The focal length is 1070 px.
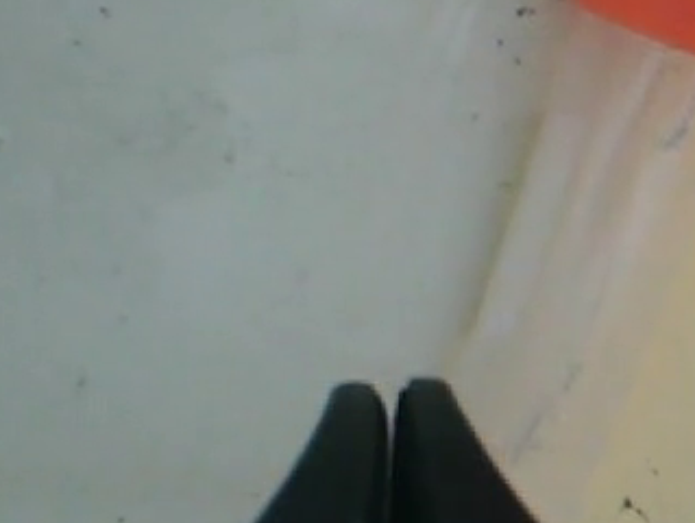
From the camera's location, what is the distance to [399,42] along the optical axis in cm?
16.3

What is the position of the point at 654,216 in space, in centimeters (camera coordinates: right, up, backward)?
(5.4, 0.8, -18.6)

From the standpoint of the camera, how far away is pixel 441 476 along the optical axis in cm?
9.6

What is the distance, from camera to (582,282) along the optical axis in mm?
191

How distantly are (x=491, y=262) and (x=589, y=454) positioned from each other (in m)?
0.043

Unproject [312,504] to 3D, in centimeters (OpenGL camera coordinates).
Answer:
(-0.3, -2.0, -9.1)

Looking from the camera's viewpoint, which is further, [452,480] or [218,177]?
[218,177]

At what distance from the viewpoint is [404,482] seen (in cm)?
9.8

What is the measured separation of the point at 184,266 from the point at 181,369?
1.8cm

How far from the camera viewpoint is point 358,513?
0.295 ft

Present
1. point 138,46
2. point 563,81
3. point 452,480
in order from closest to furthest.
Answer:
point 452,480, point 138,46, point 563,81

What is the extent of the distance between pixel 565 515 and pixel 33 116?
11.9 cm

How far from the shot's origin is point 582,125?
0.178 m

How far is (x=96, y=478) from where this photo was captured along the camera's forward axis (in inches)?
7.03

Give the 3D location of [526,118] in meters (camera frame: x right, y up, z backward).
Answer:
(0.030, 0.024, -0.175)

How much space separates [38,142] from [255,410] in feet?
0.193

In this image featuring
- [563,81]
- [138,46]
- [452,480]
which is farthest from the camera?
[563,81]

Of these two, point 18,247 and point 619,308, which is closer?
point 18,247

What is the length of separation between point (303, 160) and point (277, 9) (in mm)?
24

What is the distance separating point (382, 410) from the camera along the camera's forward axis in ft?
0.361

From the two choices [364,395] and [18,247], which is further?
[18,247]

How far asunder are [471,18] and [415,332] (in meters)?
0.055

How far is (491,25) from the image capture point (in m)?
0.166
